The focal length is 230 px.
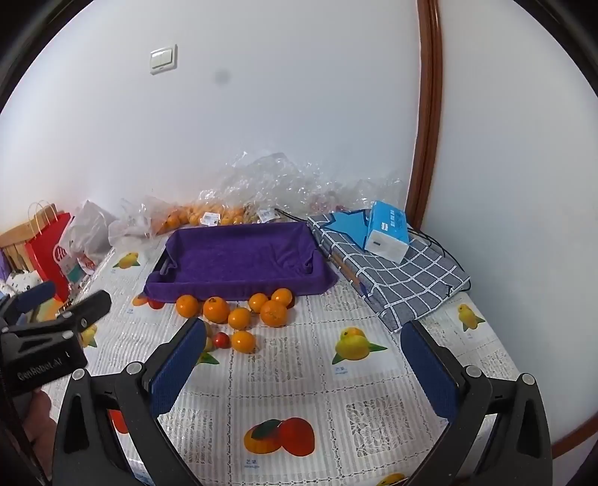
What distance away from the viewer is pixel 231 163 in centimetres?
61.1

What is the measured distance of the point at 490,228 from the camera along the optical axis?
435 millimetres

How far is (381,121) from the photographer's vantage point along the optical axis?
1.920 ft

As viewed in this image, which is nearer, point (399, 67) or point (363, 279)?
point (363, 279)

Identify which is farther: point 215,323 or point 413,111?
point 413,111

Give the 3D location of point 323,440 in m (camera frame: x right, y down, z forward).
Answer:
(0.023, 0.215, 0.201)

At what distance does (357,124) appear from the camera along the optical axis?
58.8 cm

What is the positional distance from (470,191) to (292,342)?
1.900 ft

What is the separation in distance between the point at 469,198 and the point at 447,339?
1.334 ft

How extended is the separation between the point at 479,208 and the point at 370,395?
1.723 ft

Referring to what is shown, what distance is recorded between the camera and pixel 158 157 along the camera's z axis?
561mm

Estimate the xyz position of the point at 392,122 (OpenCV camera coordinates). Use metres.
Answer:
(0.274, -0.409, 0.586)

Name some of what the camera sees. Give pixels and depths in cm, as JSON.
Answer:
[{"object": "tray", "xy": [239, 258], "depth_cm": 48.0}, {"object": "blue box", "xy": [389, 232], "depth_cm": 44.2}]

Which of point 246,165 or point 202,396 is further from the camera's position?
point 246,165

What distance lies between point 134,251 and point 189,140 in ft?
1.151

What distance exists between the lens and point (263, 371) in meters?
0.277

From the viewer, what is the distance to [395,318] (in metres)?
0.325

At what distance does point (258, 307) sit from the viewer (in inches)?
13.89
